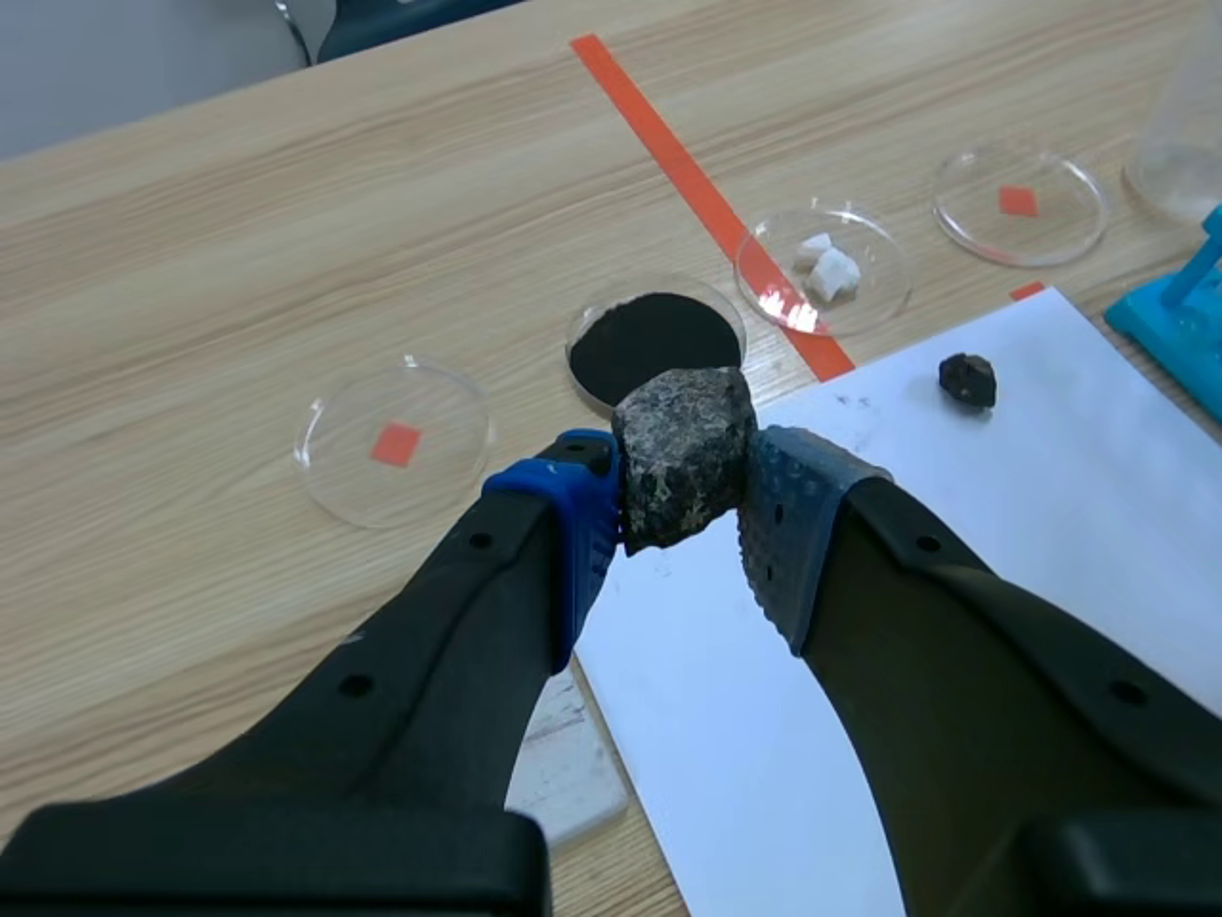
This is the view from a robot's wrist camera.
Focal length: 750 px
> Find the true width of the rough grey-black mineral at (684, 428). Measure in cm.
2.5 cm
